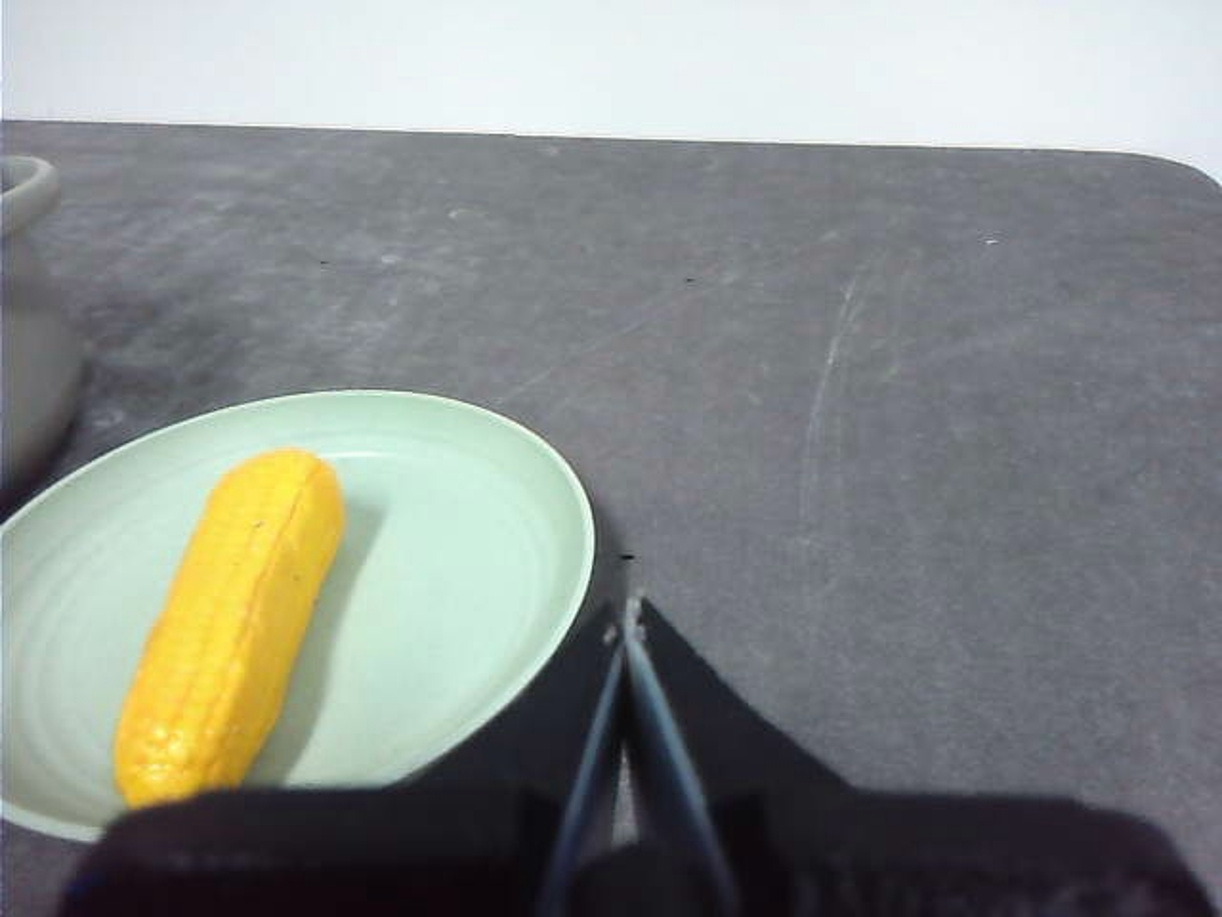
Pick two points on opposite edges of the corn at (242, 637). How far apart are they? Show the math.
True size ≈ 4.0 cm
Edges: (163, 609), (297, 658)
Apparent size = sqrt((297 - 163)^2 + (658 - 609)^2) = 143 px
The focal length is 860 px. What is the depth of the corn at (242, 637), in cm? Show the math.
Depth = focal length * true size / apparent size = 860 * 4.0 / 143 = 24.1 cm
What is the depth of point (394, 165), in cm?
69.5
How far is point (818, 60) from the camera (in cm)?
69.7
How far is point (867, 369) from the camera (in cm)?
42.5
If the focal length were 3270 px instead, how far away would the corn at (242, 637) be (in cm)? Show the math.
Depth = focal length * true size / apparent size = 3270 * 4.0 / 143 = 91.5 cm
